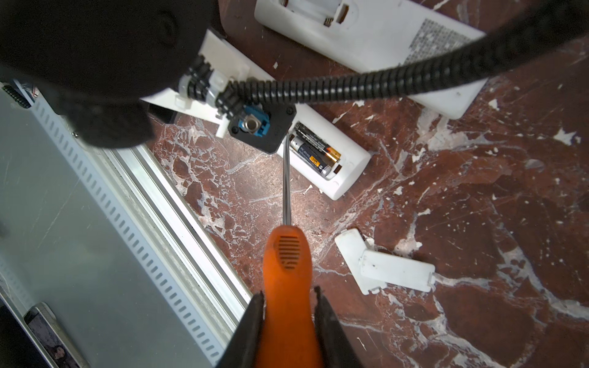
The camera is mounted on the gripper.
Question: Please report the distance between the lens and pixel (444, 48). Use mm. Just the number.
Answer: 142

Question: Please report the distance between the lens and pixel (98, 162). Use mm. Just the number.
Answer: 284

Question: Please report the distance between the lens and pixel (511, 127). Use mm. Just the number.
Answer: 154

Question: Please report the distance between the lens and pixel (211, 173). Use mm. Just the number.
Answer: 239

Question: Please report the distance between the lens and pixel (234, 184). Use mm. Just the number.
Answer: 233

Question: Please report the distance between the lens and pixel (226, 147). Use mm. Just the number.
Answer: 226

